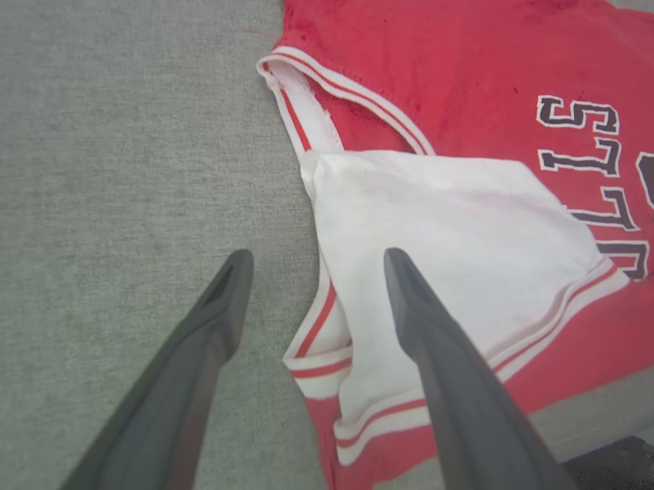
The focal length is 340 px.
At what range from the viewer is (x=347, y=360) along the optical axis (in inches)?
5.44

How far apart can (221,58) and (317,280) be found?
12.1 centimetres

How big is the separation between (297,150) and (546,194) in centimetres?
12.7

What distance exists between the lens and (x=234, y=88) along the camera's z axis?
0.530 ft

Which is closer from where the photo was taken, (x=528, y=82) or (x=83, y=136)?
(x=83, y=136)

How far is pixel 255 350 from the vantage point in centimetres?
13.9

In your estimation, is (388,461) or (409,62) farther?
(409,62)

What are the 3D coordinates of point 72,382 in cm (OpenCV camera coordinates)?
(-9.3, 5.0, 12.3)

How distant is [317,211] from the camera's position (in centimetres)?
14.6

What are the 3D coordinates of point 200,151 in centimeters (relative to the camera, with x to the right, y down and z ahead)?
(-5.7, -4.2, 15.0)

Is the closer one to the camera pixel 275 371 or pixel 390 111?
pixel 275 371

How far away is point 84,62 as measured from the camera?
5.94 inches

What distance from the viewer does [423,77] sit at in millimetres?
183

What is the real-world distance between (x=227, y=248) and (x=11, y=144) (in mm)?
100

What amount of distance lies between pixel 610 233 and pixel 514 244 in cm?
7.7

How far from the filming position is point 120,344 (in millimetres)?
128

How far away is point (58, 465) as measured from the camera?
11.8 cm

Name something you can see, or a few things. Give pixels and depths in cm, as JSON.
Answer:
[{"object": "white sleeve", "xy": [441, 224], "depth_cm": 15.3}]
